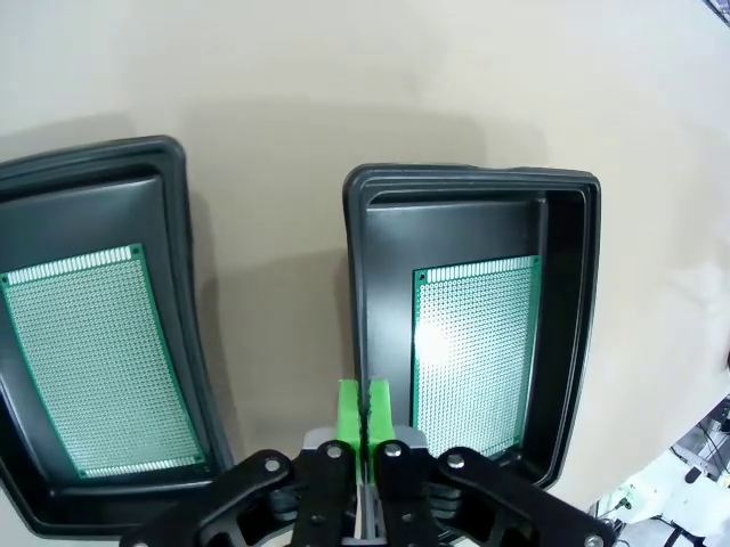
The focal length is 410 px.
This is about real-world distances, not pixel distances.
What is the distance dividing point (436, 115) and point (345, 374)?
0.144 metres

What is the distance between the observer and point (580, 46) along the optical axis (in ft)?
0.725

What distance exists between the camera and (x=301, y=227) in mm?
188

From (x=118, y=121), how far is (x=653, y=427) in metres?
0.575

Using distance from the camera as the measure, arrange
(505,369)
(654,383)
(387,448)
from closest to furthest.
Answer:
(387,448) < (505,369) < (654,383)

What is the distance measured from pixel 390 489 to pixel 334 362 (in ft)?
0.401

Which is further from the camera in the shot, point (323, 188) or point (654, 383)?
point (654, 383)

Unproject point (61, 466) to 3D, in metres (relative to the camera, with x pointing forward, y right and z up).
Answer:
(0.166, -0.170, -0.105)

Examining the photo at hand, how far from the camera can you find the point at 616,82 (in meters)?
0.240

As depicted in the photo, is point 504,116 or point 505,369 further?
point 504,116

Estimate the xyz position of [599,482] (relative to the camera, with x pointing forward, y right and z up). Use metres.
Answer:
(0.369, 0.263, -0.229)

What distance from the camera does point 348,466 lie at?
0.103 metres

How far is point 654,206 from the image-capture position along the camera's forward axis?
28.5 centimetres

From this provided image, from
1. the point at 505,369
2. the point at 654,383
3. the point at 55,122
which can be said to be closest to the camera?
the point at 55,122

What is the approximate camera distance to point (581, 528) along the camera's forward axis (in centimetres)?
6.7

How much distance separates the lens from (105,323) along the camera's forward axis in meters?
0.162

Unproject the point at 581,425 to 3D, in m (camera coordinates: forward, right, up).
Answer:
(0.315, 0.192, -0.131)

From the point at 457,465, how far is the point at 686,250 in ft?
1.252

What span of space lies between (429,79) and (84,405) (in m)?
0.242

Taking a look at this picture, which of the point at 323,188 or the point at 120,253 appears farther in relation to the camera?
the point at 323,188

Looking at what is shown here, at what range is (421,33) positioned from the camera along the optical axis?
184 mm

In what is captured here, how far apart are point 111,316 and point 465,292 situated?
0.160 m

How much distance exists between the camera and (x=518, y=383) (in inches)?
7.78
